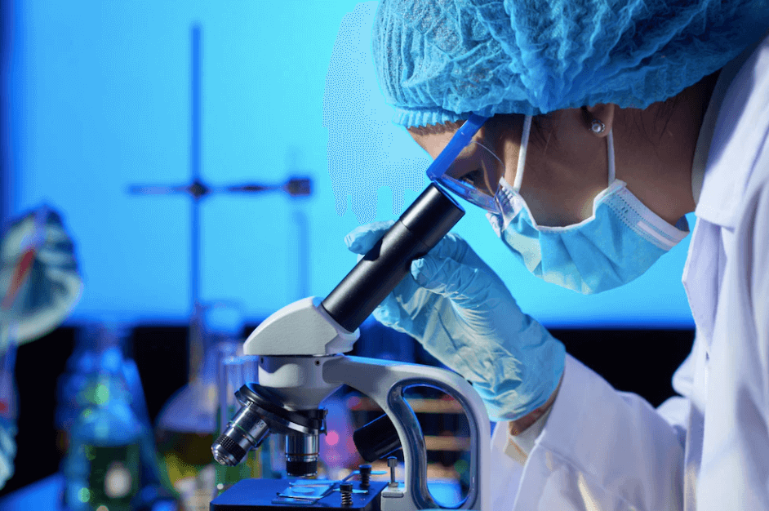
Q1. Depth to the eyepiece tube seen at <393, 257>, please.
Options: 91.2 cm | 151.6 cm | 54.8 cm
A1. 54.8 cm

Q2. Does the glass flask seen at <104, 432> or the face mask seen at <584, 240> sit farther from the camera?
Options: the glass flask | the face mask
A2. the glass flask

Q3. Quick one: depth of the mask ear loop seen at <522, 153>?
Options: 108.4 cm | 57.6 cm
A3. 57.6 cm

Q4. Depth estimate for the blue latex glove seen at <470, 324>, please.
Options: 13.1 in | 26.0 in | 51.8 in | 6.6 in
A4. 26.0 in

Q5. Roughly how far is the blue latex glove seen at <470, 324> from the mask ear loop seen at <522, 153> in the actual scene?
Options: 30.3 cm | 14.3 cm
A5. 14.3 cm

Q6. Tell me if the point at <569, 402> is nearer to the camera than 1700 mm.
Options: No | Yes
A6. Yes

